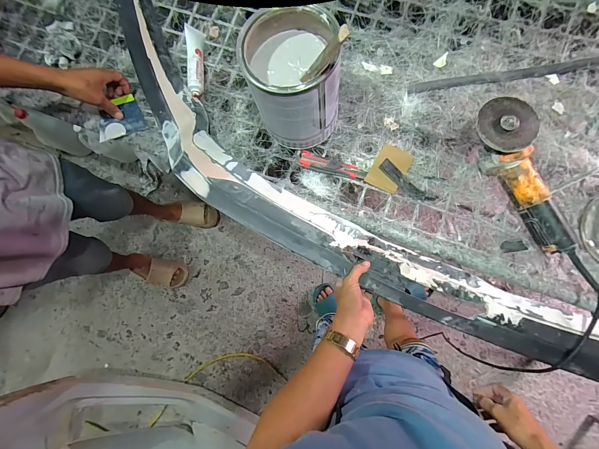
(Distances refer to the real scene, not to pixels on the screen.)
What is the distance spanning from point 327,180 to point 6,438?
3.982 ft

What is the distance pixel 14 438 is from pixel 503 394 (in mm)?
1340

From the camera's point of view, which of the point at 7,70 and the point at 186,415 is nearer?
the point at 7,70

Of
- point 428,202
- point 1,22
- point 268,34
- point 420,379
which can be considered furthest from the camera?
point 1,22

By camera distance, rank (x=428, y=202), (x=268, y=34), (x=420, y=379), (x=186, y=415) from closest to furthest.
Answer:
(x=420, y=379)
(x=268, y=34)
(x=428, y=202)
(x=186, y=415)

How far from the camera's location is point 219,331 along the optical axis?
134.2 centimetres

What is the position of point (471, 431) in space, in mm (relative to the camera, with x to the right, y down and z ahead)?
(185, 222, 308)

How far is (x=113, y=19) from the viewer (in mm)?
745

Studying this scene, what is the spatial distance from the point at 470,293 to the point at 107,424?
1.600m

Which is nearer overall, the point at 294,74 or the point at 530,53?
the point at 294,74

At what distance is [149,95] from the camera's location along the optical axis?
0.666 meters

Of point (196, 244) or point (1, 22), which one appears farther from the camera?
point (196, 244)

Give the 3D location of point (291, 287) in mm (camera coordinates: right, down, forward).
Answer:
(-36, 292, 1329)

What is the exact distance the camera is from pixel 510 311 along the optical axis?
485 mm

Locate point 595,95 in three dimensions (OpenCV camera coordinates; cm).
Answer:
(58.9, -25.7, 57.2)

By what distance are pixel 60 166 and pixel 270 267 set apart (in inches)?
33.74

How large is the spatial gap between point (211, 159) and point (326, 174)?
0.241 meters

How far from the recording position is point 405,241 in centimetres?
57.9

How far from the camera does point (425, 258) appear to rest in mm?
535

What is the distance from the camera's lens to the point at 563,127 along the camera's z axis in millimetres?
570

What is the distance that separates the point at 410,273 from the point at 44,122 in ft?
5.438

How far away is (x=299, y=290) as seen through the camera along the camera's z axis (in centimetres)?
132.5

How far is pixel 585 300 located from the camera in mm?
516
